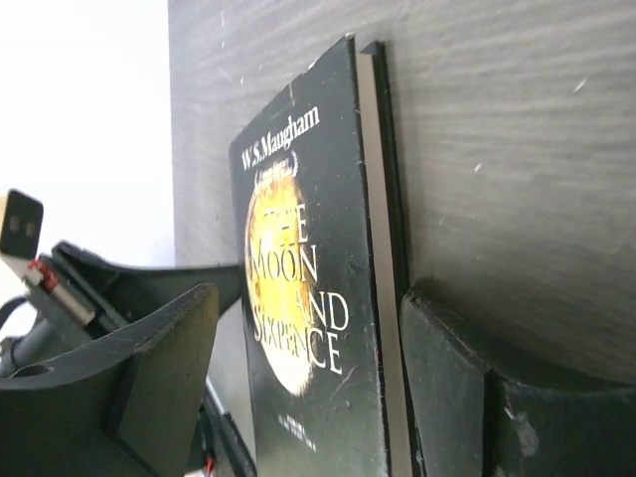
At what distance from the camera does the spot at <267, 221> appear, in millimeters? about 214 mm
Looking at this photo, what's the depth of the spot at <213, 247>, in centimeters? about 40.7 cm
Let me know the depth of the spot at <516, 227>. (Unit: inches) about 4.4 in
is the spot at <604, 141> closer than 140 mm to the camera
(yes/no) yes
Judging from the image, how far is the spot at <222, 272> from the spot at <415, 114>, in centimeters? about 17.6 cm
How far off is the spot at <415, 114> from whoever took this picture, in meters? about 0.143 m
